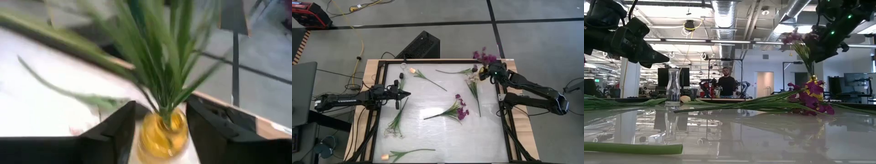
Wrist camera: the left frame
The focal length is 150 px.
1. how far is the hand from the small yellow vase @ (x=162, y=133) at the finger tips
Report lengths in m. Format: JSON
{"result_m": 0.063}
